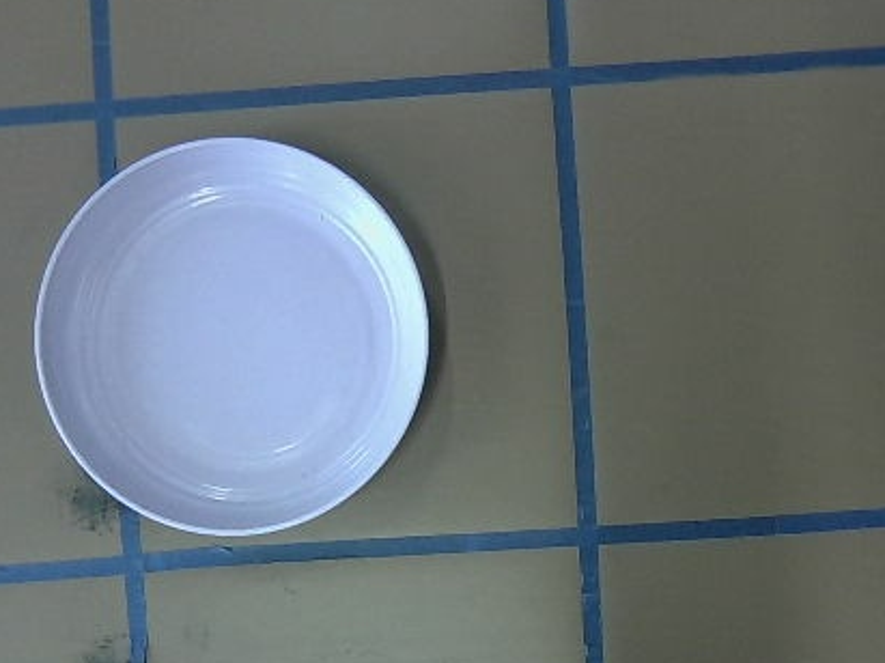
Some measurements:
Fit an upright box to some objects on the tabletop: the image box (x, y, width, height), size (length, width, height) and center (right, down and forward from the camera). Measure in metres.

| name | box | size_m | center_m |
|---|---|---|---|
| white plate | [34, 138, 395, 398] | [0.194, 0.193, 0.020] | [-0.106, 0.005, 0.528] |

